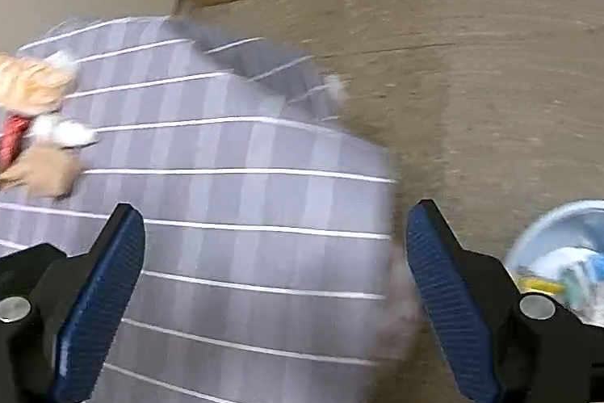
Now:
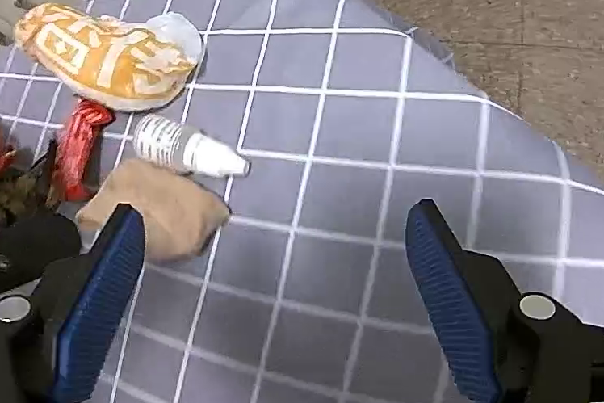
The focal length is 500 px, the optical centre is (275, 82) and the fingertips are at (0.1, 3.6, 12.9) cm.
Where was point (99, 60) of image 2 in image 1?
[15, 86]
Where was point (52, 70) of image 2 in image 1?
out of view
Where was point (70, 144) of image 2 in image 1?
[3, 141]
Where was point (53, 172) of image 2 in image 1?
out of view
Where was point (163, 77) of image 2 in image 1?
[51, 90]
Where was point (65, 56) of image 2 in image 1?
out of view
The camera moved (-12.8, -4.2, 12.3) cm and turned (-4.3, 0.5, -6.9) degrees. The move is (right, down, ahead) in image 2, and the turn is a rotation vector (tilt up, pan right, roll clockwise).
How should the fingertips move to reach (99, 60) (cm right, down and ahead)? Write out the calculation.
In image 1: (15, 86)
Lens distortion: too large to triangulate
Estimated depth ≈ 26.2 cm
Right of the camera ≈ -9.7 cm
Down from the camera ≈ -1.2 cm
Offset = (right, down, depth) − fingertips = (-9.7, -1.2, 26.2) − (0.1, 3.6, 12.9) = (-9.8, -4.8, 13.3) cm
Would the fingertips close on that exact spot? no
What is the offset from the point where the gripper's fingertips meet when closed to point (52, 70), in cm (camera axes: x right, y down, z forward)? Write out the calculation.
In image 1: out of view, so can't triangulate
Estimated depth ≈ 27.7 cm
Right of the camera ≈ -13.3 cm
Down from the camera ≈ -0.7 cm
Offset = (right, down, depth) − fingertips = (-13.3, -0.7, 27.7) − (0.1, 3.6, 12.9) = (-13.4, -4.3, 14.8) cm
Would the fingertips close on that exact spot? no
